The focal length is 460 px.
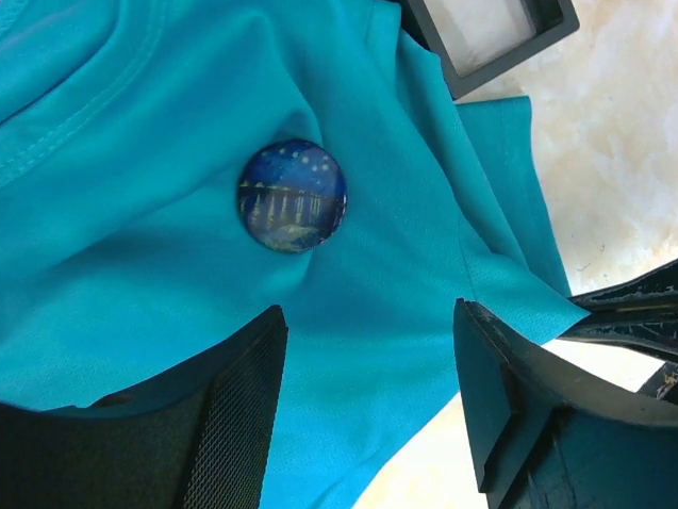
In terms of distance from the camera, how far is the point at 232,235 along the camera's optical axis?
192 mm

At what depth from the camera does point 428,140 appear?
192 millimetres

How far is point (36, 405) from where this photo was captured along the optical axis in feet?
0.611

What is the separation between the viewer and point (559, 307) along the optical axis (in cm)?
17.9

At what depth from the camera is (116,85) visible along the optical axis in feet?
0.544

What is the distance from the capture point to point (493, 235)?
19.7 centimetres

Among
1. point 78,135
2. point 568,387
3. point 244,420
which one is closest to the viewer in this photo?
point 568,387

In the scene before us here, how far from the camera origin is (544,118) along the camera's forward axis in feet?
0.720

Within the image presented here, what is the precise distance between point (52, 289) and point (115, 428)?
0.507 ft

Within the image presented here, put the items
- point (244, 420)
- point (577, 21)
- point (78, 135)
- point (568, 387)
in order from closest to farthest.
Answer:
point (568, 387) < point (244, 420) < point (78, 135) < point (577, 21)

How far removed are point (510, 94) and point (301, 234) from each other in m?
0.122

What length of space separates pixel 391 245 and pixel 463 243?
0.029m

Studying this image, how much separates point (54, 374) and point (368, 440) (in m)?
0.130

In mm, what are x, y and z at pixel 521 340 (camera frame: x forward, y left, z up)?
(108, -44, -21)

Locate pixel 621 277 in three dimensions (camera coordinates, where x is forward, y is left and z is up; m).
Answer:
(0.247, -0.160, -0.013)

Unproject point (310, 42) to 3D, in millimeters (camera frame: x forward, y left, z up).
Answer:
(172, 10, 79)

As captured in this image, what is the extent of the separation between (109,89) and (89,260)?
0.210 ft

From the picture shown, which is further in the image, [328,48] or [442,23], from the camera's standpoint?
[442,23]

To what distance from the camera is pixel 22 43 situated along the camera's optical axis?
0.504 ft

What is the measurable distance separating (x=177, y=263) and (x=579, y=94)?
0.207 metres

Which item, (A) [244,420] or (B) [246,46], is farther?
(B) [246,46]

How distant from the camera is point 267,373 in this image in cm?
12.0

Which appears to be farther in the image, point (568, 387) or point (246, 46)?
point (246, 46)
